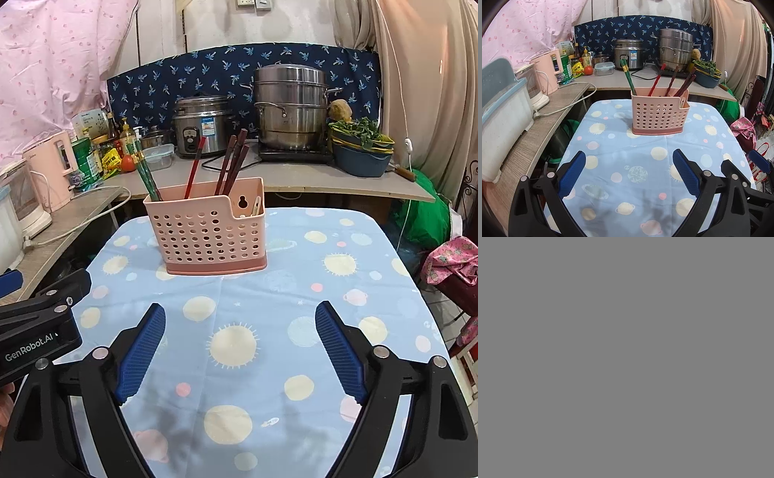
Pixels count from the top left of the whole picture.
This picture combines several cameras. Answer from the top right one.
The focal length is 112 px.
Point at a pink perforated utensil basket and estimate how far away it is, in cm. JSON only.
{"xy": [658, 115], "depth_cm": 32.4}
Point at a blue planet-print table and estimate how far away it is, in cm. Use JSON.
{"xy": [639, 175], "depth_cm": 26.7}
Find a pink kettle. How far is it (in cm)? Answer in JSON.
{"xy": [549, 70], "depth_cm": 47.6}
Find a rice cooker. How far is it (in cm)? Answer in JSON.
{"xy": [629, 53], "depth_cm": 73.5}
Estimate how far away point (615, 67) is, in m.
0.940
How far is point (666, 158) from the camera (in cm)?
30.0
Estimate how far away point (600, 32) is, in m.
0.847
